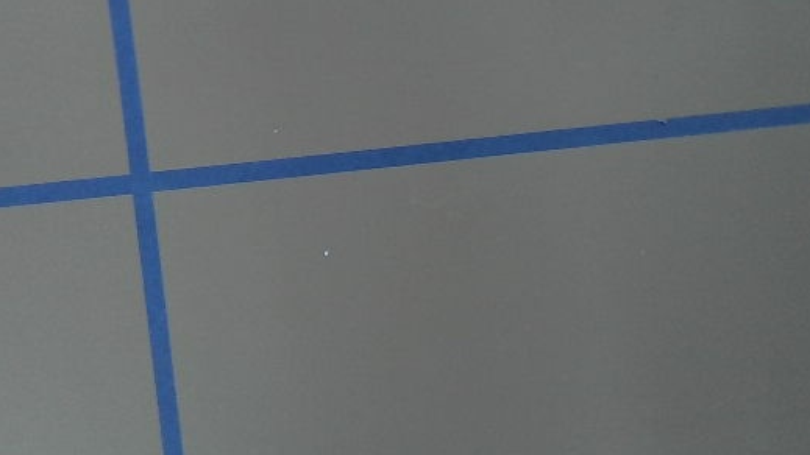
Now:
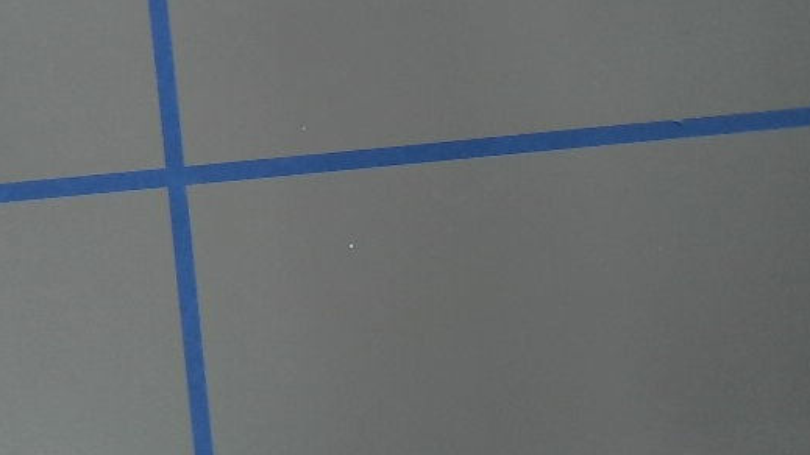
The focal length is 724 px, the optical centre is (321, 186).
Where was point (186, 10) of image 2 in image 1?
[149, 5]
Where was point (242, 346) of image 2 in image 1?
[214, 359]
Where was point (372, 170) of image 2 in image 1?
[347, 174]
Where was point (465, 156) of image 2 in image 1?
[444, 159]
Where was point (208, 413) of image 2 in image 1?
[179, 428]
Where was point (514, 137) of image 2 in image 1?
[494, 139]
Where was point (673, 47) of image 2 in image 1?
[658, 44]
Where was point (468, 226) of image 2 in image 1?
[448, 232]
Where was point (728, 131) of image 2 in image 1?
[713, 131]
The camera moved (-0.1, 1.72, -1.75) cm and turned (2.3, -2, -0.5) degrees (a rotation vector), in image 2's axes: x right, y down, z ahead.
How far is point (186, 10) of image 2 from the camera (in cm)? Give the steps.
Same point in image 1: (149, 5)
Lens distortion: small
Corrected for the turn = (149, 5) rotated by (-2.3, 2, 0.5) degrees = (178, 35)
Shift in y = 35 − 10 = 25 px
Pixels from centre = 35 − 186 = -151 px
Depth = (focal length × move down − pixels from centre × move ahead) / shift = (724 × 1.72 − (-151) × (-1.75)) / 25 = (1245.28 − 264.25) / 25 = 981.03 / 25 = 39.2 cm
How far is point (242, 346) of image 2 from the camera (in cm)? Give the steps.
Same point in image 1: (214, 359)
Lens distortion: small
Corrected for the turn = (214, 359) rotated by (-2.3, 2, 0.5) degrees = (237, 388)
Shift in y = 388 − 346 = 42 px
Pixels from centre = 388 − 186 = 202 px
Depth = (focal length × move down − pixels from centre × move ahead) / shift = (724 × 1.72 − 202 × (-1.75)) / 42 = (1245.28 − (-353.5)) / 42 = 1598.78 / 42 = 38.1 cm
